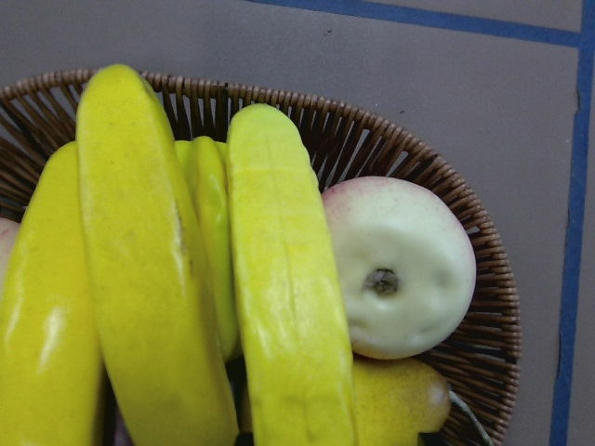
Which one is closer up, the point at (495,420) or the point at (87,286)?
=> Going with the point at (87,286).
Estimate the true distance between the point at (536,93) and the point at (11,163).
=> roughly 29.6 cm
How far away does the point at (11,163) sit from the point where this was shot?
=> Looks like 21.9 cm.
